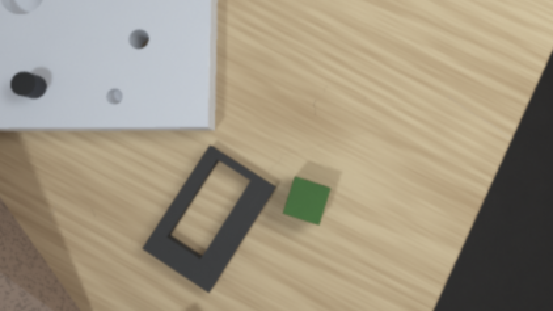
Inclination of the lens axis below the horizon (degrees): 86 degrees
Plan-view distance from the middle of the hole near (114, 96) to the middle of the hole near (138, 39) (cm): 4.6 centimeters
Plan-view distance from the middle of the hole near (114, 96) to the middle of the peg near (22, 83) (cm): 6.0 centimeters
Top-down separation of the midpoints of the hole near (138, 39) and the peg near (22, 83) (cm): 8.4 centimeters
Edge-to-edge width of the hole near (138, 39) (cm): 1.5 centimeters
